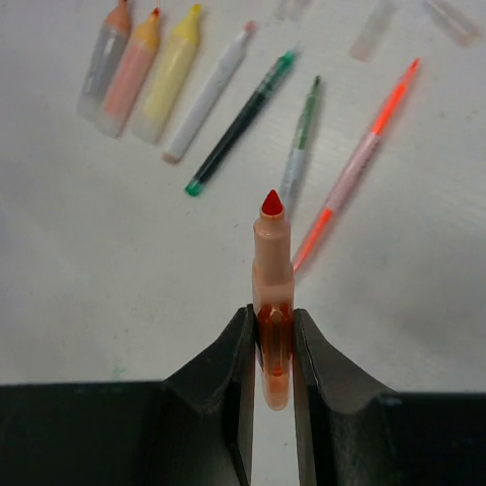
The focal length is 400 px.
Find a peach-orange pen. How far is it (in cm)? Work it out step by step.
Pixel: (272, 273)
Opposite edges: (253, 300), (293, 300)
Apparent size = 293 − 253 = 40 px
True size ≈ 1.3 cm
Distance from the camera = focal length × true size / apparent size = 400 × 1.3 / 40 = 13.0 cm
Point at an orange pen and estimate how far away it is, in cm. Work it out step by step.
Pixel: (346, 182)
Opposite edges: (297, 270), (417, 59)
Apparent size = √((417 − 297)² + (270 − 59)²) = 243 px
True size ≈ 13.7 cm
Distance from the camera = focal length × true size / apparent size = 400 × 13.7 / 243 = 22.6 cm
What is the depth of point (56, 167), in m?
0.362
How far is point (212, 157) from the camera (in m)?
0.273
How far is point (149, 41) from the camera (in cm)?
29.6
